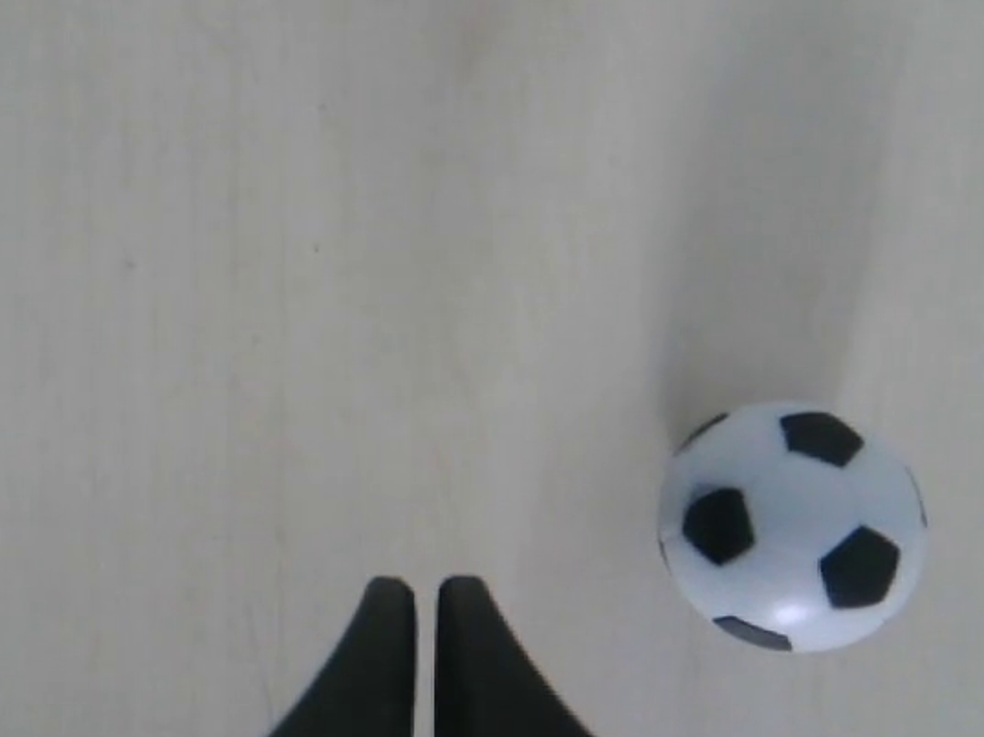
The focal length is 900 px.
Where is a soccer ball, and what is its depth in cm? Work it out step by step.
Position in the image: (792, 517)
Opposite edges: (737, 637), (844, 423)
Apparent size = sqrt((844 - 737)^2 + (637 - 423)^2) = 239 px
Actual size: about 3.1 cm
Distance = focal length * actual size / apparent size = 900 * 3.1 / 239 = 11.7 cm
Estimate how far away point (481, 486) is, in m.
0.143
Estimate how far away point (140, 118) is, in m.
0.130
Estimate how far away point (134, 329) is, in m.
0.134
